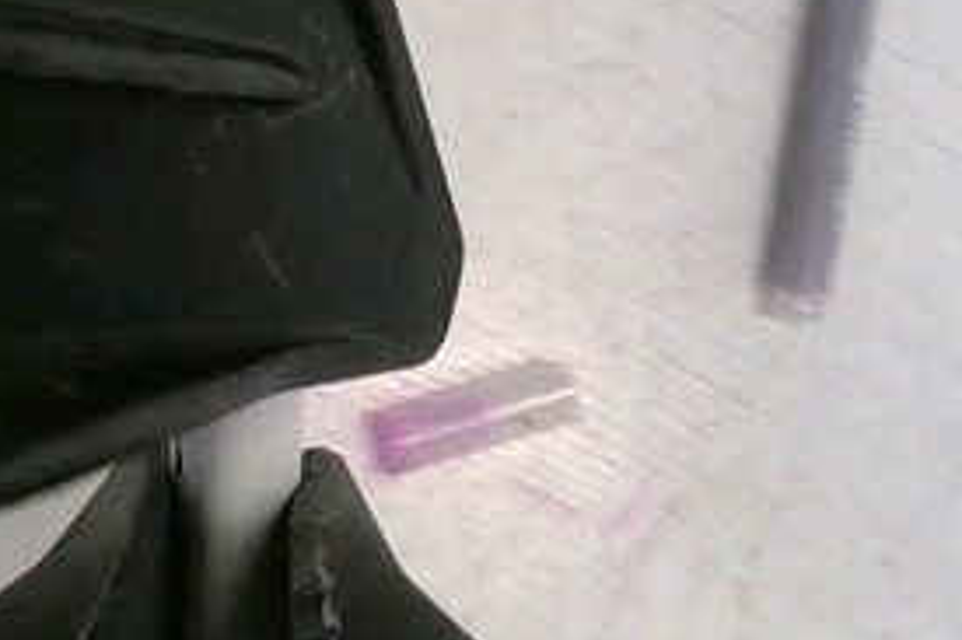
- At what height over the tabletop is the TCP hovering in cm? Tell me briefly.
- The fingertips are 11.2 cm off the tabletop.
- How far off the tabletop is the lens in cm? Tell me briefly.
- The camera is 26.1 cm above the tabletop.
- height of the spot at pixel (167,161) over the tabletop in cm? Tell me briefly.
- The spot at pixel (167,161) is 17.0 cm above the tabletop.
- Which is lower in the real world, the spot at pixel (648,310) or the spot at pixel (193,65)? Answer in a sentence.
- Of the spot at pixel (648,310) and the spot at pixel (193,65), the spot at pixel (648,310) is lower.
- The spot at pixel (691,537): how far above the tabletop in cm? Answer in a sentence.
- Measured up from the tabletop, the spot at pixel (691,537) is at 0.0 cm.
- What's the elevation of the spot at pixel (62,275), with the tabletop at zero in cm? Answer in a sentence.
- Measured up from the tabletop, the spot at pixel (62,275) is at 17.4 cm.
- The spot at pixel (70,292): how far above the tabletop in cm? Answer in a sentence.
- Measured up from the tabletop, the spot at pixel (70,292) is at 17.3 cm.
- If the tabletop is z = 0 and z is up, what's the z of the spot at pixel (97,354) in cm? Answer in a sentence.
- Relative to the tabletop, the height of the spot at pixel (97,354) is 17.0 cm.
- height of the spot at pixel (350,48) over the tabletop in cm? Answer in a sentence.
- Measured up from the tabletop, the spot at pixel (350,48) is at 15.9 cm.
